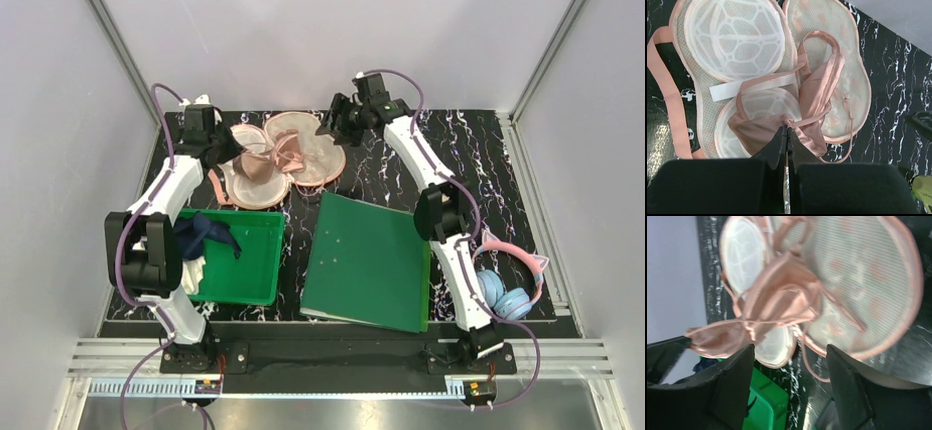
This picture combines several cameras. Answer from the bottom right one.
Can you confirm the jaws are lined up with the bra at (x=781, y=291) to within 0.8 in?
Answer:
No
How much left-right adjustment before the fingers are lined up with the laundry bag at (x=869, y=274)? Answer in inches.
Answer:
Right 4 in
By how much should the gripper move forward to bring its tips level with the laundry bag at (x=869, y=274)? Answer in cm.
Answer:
11 cm
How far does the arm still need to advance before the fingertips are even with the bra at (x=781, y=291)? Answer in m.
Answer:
0.13 m
